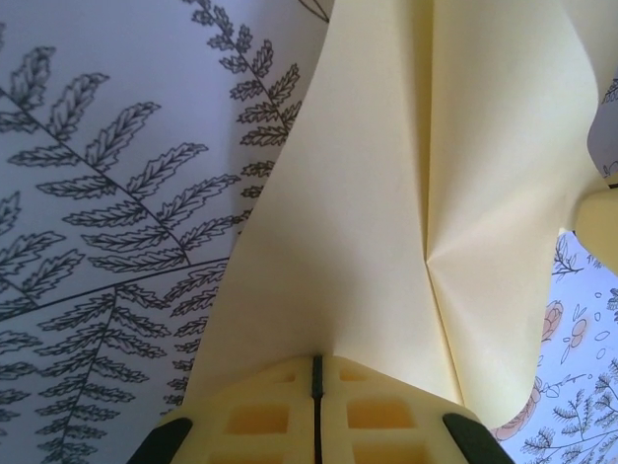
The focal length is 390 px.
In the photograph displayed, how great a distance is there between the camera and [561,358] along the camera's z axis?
0.502 feet

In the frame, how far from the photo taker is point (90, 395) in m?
0.071

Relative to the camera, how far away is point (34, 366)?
65 millimetres

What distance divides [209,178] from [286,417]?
45mm

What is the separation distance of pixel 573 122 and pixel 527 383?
89 mm

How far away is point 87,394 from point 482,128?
0.320ft

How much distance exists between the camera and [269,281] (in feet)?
0.262

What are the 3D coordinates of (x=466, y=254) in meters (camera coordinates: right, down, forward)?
(0.040, 0.006, 0.097)

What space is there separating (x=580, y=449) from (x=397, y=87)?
0.722ft

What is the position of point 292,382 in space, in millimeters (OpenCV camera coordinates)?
(-3, 30, 76)

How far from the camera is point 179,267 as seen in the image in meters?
0.071

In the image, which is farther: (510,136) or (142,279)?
(510,136)

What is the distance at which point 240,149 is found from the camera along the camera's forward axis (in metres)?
0.069

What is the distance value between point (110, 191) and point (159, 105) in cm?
1.6

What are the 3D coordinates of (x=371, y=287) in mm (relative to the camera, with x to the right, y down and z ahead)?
(15, 13, 90)

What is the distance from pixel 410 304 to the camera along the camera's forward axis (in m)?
0.096

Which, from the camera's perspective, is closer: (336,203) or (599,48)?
(336,203)

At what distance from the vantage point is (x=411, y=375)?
0.106 metres

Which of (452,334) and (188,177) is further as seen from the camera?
(452,334)

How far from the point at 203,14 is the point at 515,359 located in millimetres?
128

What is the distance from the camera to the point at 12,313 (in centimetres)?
6.1
